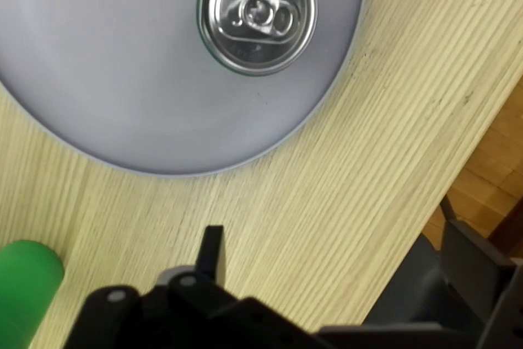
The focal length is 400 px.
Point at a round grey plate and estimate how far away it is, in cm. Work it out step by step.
Position in the image: (106, 66)
Edge pixels: (5, 87), (329, 87)
Size in pixels = 329 - 5 = 324 px
Real size ~ 22.8 cm
Distance = focal length * real size / size in pixels = 400 * 22.8 / 324 = 28.1 cm
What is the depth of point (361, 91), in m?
0.30
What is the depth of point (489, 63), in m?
0.29
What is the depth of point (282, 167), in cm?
32.3
